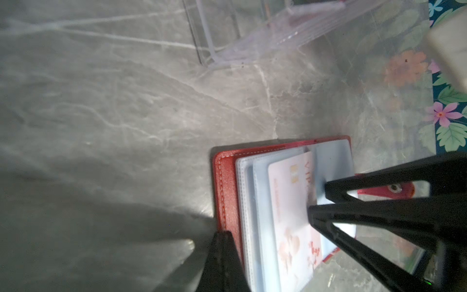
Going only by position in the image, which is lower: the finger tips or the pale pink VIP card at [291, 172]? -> the finger tips
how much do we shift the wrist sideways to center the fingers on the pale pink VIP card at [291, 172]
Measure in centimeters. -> 4.9 centimeters right
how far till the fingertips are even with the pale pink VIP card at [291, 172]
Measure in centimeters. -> 3.6 centimeters
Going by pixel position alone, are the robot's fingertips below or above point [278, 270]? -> above
